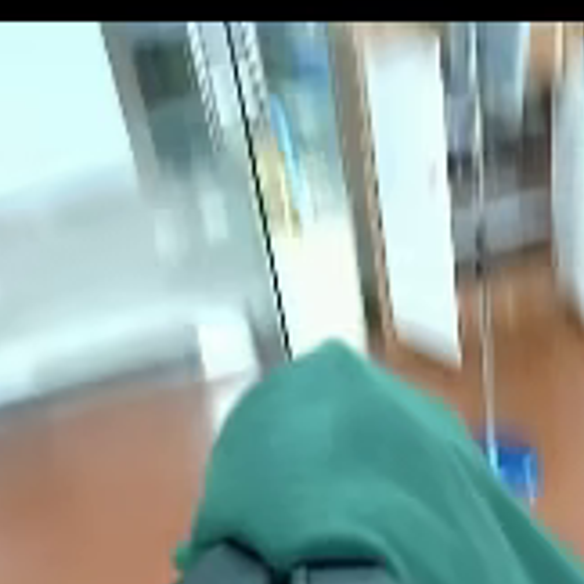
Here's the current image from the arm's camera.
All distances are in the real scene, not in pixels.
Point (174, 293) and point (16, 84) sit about 36.0cm from each other.
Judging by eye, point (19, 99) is 113.1cm from the camera.
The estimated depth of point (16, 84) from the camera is 112.2cm.
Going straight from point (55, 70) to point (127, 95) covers 9.8cm.
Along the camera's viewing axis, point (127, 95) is 113.5cm out.
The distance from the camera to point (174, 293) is 125.3cm.
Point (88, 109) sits 114.5cm from the camera.
